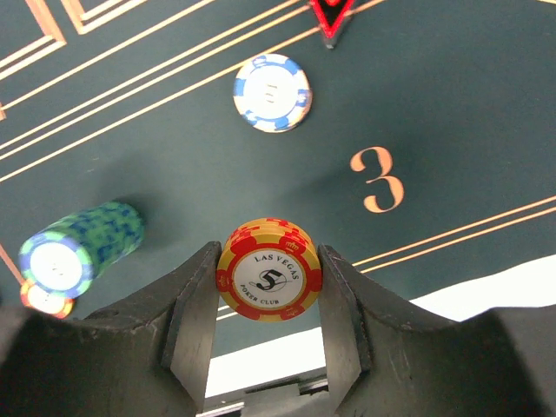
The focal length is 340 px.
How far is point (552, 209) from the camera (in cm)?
21.7
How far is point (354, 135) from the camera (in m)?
0.214
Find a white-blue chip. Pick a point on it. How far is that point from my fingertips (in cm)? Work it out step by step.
Where the fingertips would meet: pixel (269, 250), depth ~ 14.9 cm
White-blue chip: pixel (273, 95), depth ~ 18.8 cm
Ahead = object depth - fingertip depth = 18.8 - 14.9 = 3.9 cm
Right of the fingertips ~ 0.1 cm
Down from the fingertips ~ -8.0 cm
Total distance = sqrt(ahead**2 + right**2 + down**2) = sqrt(3.9**2 + 0.1**2 + (-8.0)**2) = 8.9 cm
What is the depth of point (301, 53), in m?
0.202
